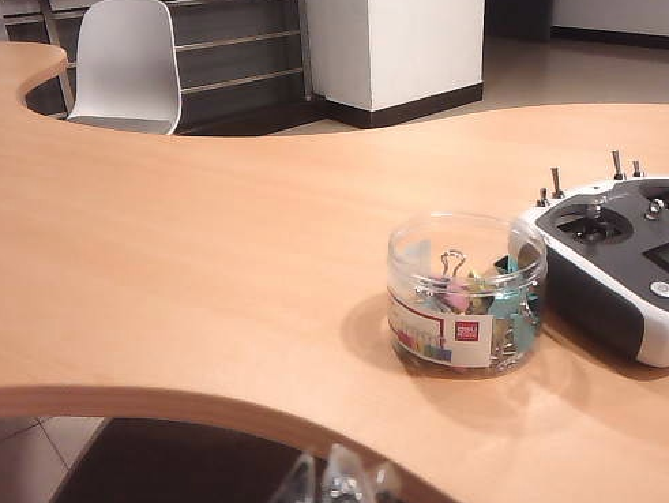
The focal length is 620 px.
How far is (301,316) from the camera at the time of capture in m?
0.433

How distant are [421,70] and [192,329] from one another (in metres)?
3.110

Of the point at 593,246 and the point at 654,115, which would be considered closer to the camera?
the point at 593,246

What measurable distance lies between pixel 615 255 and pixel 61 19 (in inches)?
118.88

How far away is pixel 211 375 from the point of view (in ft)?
1.261

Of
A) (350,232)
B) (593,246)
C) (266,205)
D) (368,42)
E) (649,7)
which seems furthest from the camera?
(649,7)

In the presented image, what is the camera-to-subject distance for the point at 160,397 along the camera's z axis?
37.8 centimetres

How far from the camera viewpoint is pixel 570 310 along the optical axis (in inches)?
15.19

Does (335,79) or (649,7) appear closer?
(335,79)

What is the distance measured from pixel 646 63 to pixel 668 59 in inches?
6.77

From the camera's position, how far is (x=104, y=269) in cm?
51.8

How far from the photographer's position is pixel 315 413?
347 mm

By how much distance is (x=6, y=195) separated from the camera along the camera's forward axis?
681mm

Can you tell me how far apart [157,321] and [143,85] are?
5.716 ft

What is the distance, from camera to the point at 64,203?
0.650m

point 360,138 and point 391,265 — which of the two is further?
point 360,138

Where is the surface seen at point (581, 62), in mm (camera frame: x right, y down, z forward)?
(1656, -1274, 4037)

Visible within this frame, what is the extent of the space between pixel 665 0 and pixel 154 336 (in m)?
4.889

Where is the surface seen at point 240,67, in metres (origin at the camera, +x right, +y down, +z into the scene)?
(-0.493, -0.971, 3.279)

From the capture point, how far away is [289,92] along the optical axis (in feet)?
11.565

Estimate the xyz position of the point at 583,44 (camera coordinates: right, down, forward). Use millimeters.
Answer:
(1883, -1566, 4535)

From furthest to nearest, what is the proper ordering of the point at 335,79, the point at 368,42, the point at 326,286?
the point at 335,79
the point at 368,42
the point at 326,286

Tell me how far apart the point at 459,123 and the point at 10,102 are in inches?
29.71
